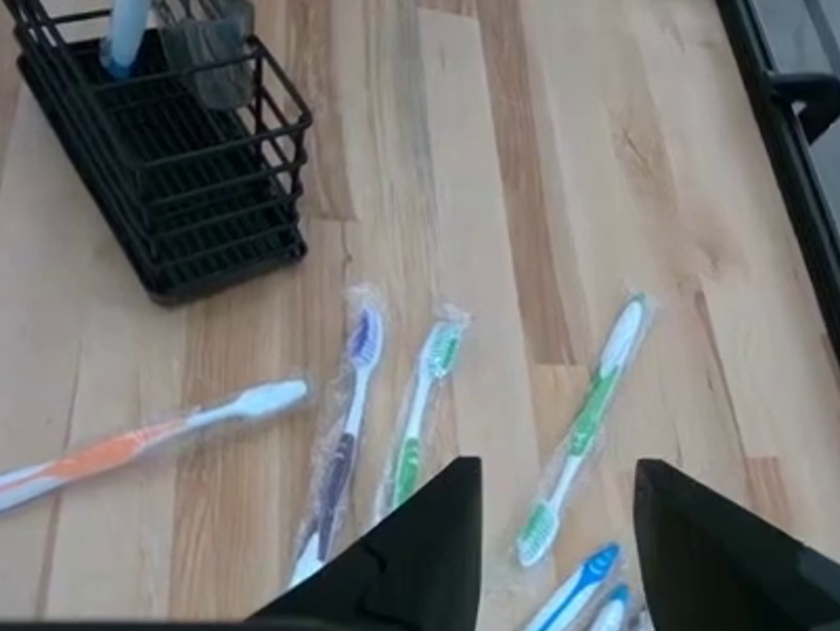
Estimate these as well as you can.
> Report fingertip-to-blue-and-white toothbrush near (x=365, y=336) range. In centimeters, please.
24.3 centimeters
> What forward distance along the gripper's pointing direction separates the fingertips from the pale toothbrush near (x=539, y=533) in centimeters?
18.9 centimeters
